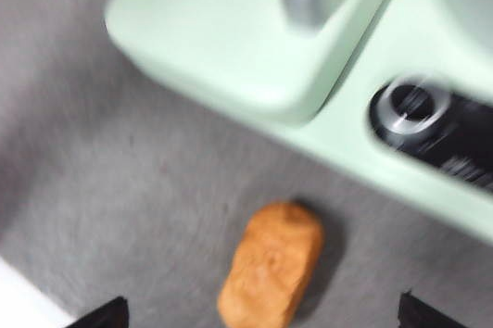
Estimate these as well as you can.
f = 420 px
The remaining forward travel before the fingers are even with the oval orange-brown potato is 121 millimeters.
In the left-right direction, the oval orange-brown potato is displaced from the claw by 5 millimeters to the right.
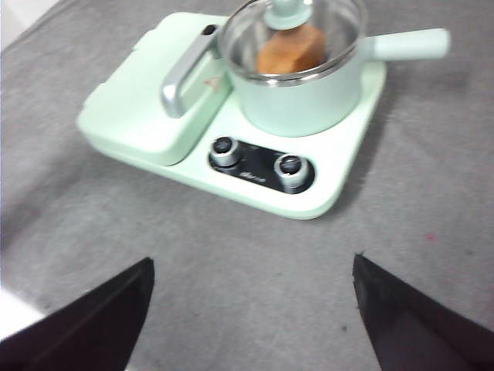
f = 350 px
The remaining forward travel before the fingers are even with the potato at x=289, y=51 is 290 millimeters.
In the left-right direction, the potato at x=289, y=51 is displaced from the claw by 37 millimeters to the right.
